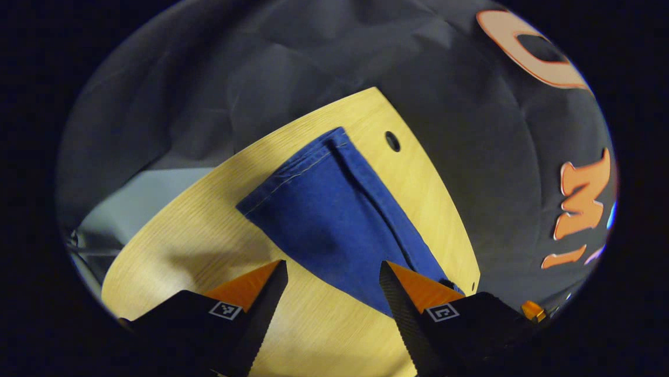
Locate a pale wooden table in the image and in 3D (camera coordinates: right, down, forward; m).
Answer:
(194,248), at (-0.120, 0.058, 0.120)

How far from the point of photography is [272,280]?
0.109 m

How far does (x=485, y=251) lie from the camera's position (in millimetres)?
589

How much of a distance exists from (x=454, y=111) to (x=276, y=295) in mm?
543

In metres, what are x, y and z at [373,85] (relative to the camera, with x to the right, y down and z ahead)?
(0.113, -0.335, 0.458)

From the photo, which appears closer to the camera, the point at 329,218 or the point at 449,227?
the point at 329,218

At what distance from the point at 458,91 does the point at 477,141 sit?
0.521 feet

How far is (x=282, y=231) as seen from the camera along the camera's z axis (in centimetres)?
18.0

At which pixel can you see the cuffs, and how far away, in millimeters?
(288,177), 199 millimeters

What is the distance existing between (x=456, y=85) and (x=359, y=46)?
10.84 inches

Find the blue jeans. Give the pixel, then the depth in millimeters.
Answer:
(335,218), 225 millimeters

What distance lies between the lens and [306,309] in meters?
0.168

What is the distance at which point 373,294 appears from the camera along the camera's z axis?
0.745 feet

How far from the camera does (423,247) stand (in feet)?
1.105

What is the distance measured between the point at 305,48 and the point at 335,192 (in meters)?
0.453

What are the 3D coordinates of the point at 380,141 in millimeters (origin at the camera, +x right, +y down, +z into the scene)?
(95, -110, 370)

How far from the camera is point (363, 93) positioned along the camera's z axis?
1.328 feet

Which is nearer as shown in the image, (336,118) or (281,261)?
(281,261)

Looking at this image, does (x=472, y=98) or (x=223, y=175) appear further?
(x=472, y=98)

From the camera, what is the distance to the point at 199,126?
1.730ft
